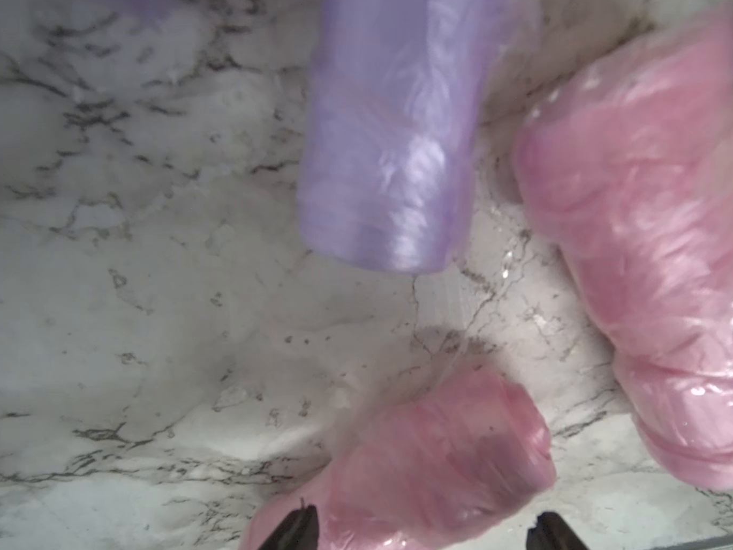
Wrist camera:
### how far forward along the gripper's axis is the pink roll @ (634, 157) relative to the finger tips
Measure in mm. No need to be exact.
9

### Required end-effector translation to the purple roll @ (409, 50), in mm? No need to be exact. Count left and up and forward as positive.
2, 98, 7

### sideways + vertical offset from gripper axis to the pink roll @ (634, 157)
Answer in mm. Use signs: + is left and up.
-39, 83

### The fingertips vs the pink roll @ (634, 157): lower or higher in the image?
lower

